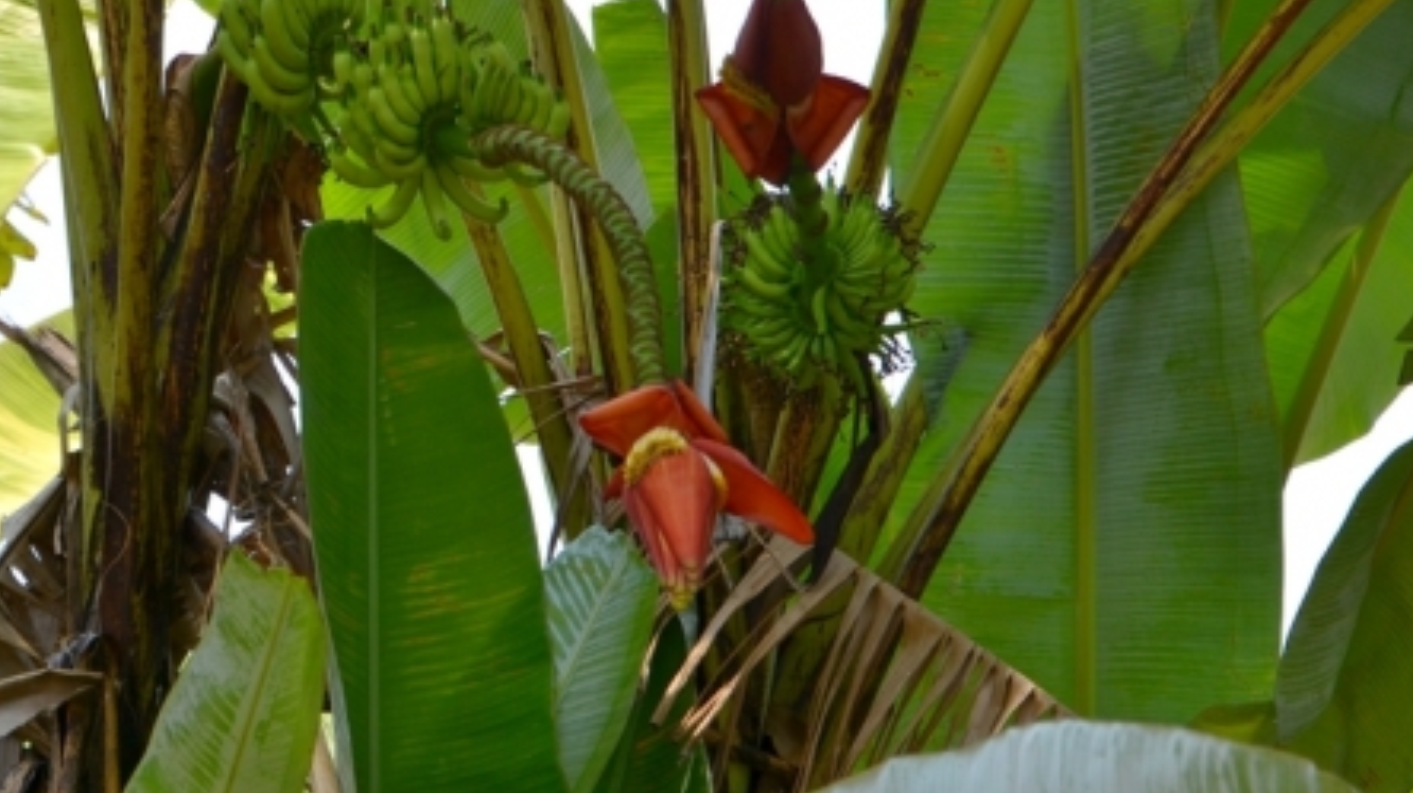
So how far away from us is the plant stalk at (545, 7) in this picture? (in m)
Depth: 3.778 metres.
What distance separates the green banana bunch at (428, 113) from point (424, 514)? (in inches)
roughly 15.7 inches
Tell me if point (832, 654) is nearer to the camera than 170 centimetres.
nope
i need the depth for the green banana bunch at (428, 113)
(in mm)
The green banana bunch at (428, 113) sits about 3154 millimetres away.
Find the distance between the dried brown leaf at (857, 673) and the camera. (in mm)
Maybe 3360 millimetres.
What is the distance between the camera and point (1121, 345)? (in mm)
Estimated at 3911 millimetres.
